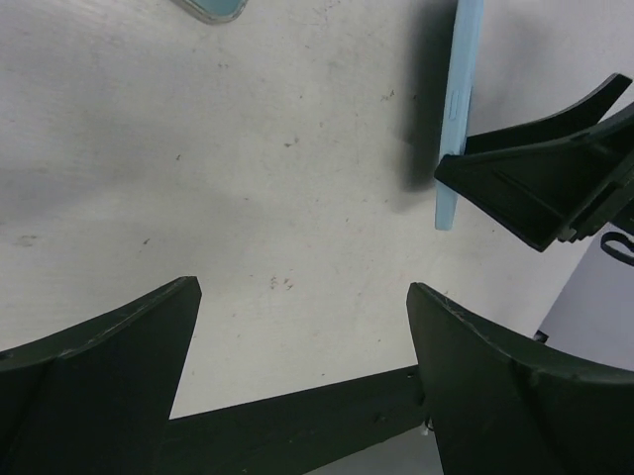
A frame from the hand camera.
Between the surface at (184, 191) and the surface at (420, 421), the greater distance from the camera belongs to the surface at (420, 421).
The surface at (434, 273) and the case near (456, 109) are 8.2 inches apart.
From the lens, the case near (456, 109) is about 9.4 inches away.
Measured from the camera, the closer of the surface at (150, 328) and the surface at (434, 273) is the surface at (150, 328).
